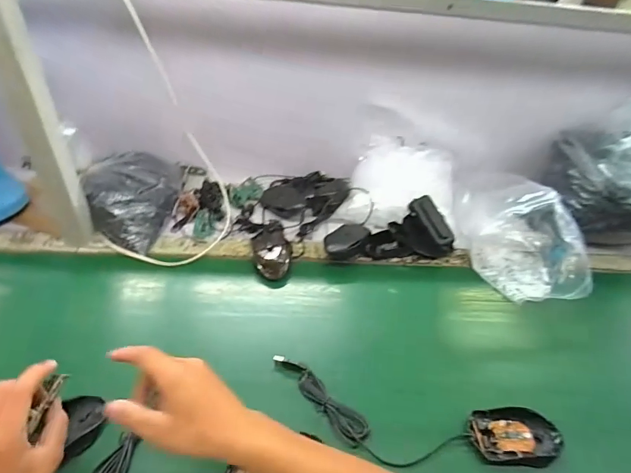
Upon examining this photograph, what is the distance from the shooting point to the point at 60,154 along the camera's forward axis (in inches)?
23.34

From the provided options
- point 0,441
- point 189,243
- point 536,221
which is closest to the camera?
point 0,441

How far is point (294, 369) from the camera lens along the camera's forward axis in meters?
0.524

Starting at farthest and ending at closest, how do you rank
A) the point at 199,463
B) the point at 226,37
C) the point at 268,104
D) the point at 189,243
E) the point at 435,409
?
the point at 268,104 > the point at 226,37 > the point at 189,243 > the point at 435,409 > the point at 199,463

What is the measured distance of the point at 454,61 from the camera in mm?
1176

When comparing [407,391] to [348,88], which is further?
[348,88]

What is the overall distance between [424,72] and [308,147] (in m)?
0.424

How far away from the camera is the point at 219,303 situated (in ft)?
2.009

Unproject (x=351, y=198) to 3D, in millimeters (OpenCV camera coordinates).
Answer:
(74, -79, 810)

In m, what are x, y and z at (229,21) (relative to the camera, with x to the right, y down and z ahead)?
(-0.208, -0.520, 0.939)

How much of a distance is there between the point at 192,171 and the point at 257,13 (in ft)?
1.503

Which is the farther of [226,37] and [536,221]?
[226,37]

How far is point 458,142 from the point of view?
1282 millimetres

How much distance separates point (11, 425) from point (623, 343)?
2.777 feet

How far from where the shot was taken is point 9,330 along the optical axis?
76.8 cm

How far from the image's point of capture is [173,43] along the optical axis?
2.834 ft

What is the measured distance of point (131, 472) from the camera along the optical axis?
0.453 m

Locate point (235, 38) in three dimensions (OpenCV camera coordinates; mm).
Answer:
(-213, -528, 1039)

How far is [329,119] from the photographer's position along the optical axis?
1239 mm

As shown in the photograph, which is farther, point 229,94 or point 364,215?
point 229,94

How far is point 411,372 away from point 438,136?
0.890 m

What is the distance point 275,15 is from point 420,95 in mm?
518

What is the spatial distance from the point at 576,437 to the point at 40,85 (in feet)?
3.295
